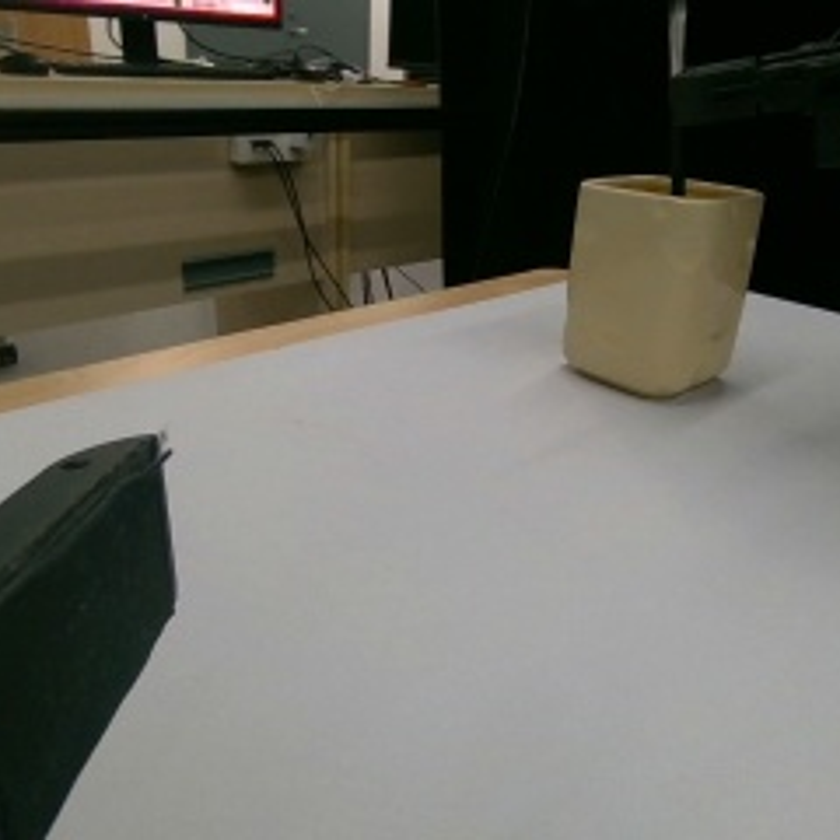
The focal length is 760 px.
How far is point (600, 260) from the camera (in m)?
0.412
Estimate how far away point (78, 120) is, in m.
1.003
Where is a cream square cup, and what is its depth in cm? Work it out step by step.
Pixel: (663, 246)
Endpoints: (638, 394), (671, 194)
Size in the image = √((671 - 638)² + (394 - 194)²) = 203 px
Real size ≈ 10.7 cm
Distance from the camera = focal length · real size / size in the image = 760 · 10.7 / 203 = 40.1 cm
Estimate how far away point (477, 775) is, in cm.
19.5
